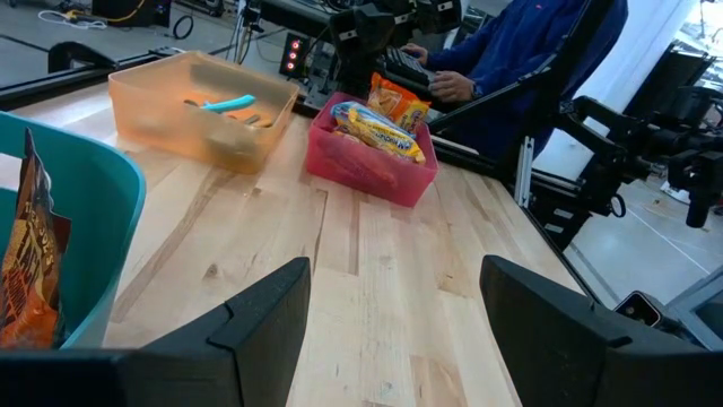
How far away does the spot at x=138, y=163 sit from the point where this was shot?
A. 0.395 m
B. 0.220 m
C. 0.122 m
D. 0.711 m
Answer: A. 0.395 m
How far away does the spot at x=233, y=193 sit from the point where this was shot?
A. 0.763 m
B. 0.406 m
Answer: B. 0.406 m
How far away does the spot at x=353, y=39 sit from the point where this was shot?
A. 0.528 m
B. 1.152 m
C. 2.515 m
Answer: A. 0.528 m
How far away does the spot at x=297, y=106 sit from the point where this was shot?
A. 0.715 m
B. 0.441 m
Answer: A. 0.715 m
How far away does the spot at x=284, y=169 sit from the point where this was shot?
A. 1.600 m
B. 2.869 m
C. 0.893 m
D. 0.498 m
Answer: D. 0.498 m
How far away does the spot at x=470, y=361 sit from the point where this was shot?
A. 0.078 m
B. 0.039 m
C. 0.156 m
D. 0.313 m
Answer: D. 0.313 m
